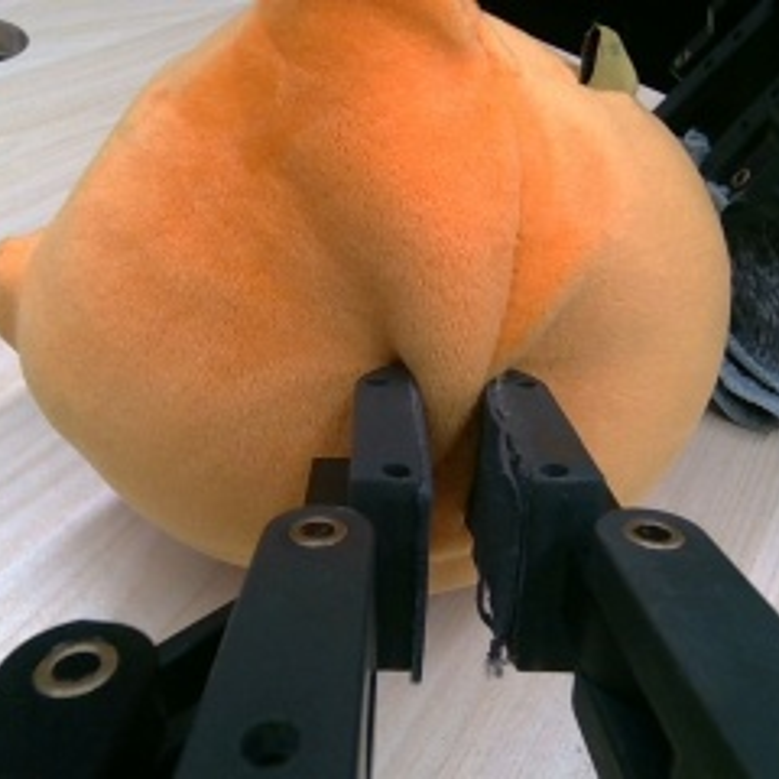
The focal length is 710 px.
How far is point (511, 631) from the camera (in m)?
0.083
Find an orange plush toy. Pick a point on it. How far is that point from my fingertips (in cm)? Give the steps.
Where the fingertips would meet: pixel (417, 359), depth ~ 10.8 cm
Orange plush toy: pixel (348, 277), depth ~ 9.6 cm
Ahead = object depth - fingertip depth = 9.6 - 10.8 = -1.2 cm
Right of the fingertips ~ -1.0 cm
Down from the fingertips ~ -1.1 cm
Straight-line distance = sqrt(ahead**2 + right**2 + down**2) = sqrt((-1.2)**2 + (-1.0)**2 + (-1.1)**2) = 1.9 cm
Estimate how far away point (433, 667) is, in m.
0.161
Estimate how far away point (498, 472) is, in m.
0.088
